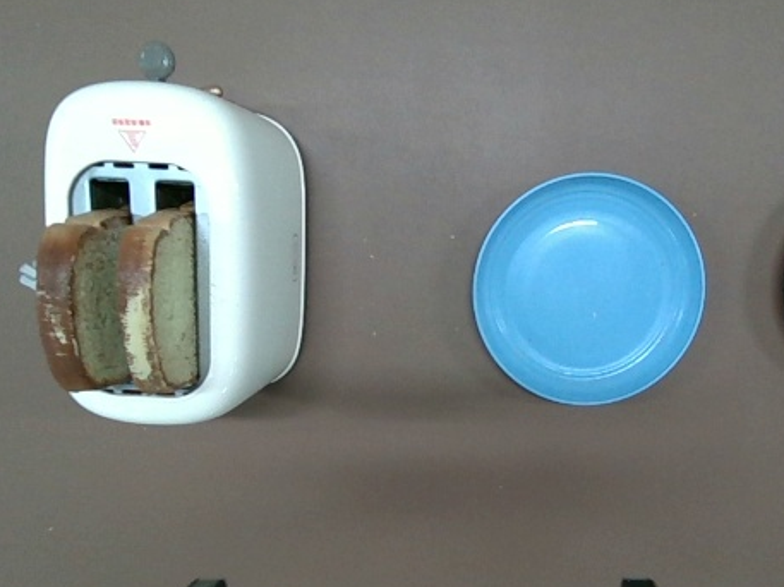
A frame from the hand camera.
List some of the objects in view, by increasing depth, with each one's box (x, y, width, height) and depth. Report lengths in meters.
bread slice: [36, 209, 94, 182], 0.366 m
bread slice: [118, 208, 81, 185], 0.367 m
white toaster: [45, 81, 260, 343], 0.412 m
blue plate: [473, 173, 232, 232], 0.584 m

